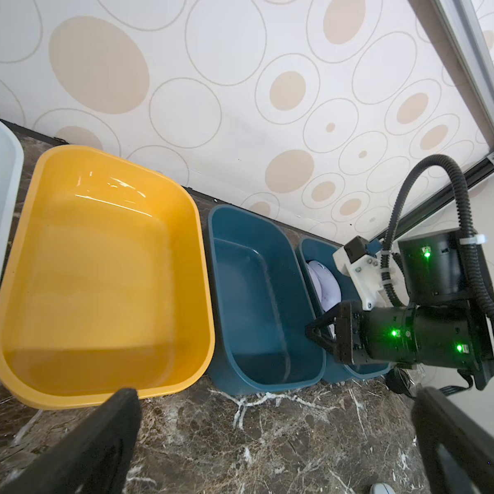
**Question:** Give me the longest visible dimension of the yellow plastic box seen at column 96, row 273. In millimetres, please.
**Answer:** approx. 249 mm

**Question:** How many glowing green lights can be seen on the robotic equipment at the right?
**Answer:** Three

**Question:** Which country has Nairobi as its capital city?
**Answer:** Kenya

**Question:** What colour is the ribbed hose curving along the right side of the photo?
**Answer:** Black

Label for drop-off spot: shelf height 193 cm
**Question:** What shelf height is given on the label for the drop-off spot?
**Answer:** 193 cm

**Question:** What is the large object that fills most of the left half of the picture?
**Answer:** It is an empty yellow plastic bin.

